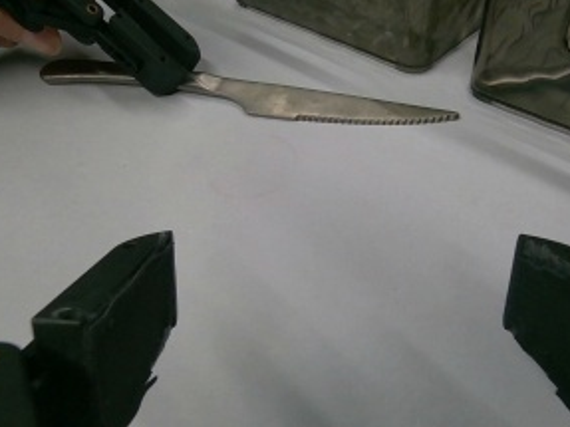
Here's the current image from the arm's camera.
point (374, 362) camera distance (meters) = 0.123
foreground pick, point (366, 169) vs point (354, 358) = point (354, 358)
far object point (461, 84) vs point (304, 283) = point (461, 84)
point (461, 84)–point (374, 362) distance (meters) = 0.138
